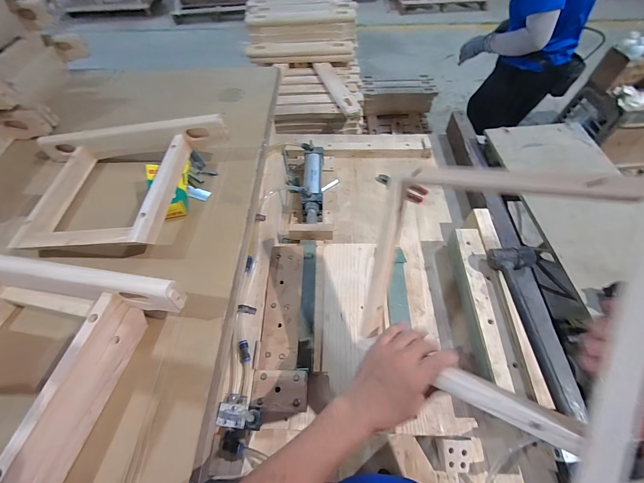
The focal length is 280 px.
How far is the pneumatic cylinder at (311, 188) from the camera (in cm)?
84.8
